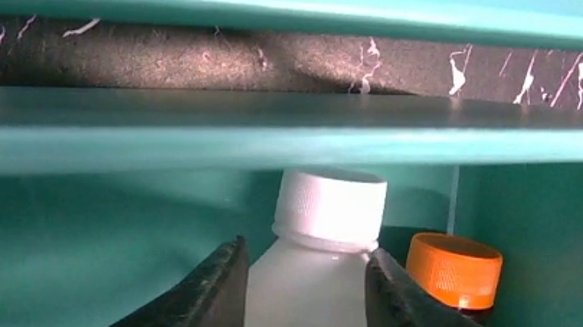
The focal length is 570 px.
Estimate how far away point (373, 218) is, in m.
0.141
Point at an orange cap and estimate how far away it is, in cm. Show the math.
Location: (457, 271)
Opposite edges: (408, 260), (497, 282)
Size in pixels = √((497 − 408)² + (282 − 260)²) = 92 px
Physical size ≈ 2.7 cm
Depth = focal length × physical size ÷ size in pixels = 570 × 2.7 ÷ 92 = 16.7 cm
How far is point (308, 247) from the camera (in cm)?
13.9
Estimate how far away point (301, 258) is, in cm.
14.0
